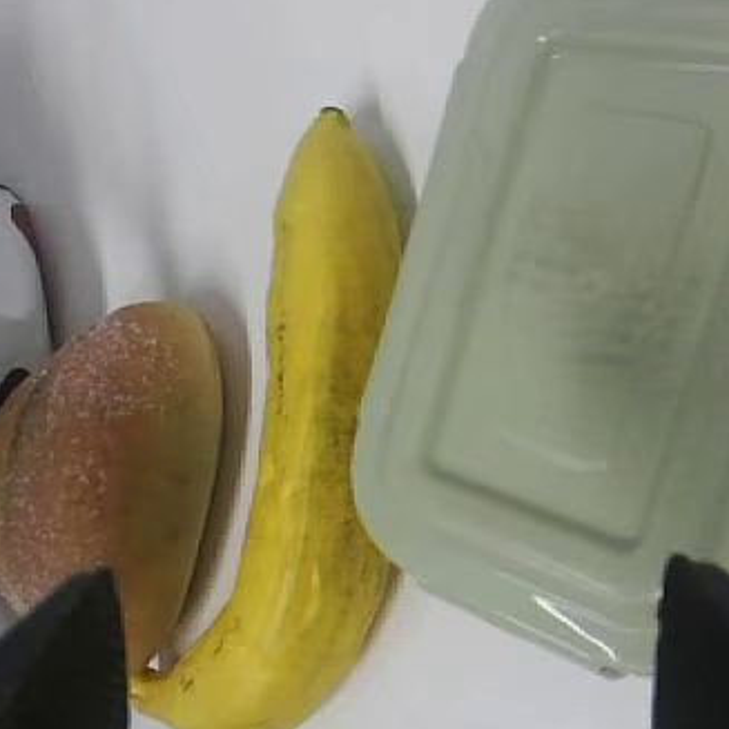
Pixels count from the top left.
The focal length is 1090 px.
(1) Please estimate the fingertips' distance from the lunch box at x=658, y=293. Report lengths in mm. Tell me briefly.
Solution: From the end effector fingertips to the lunch box at x=658, y=293 it is 117 millimeters.
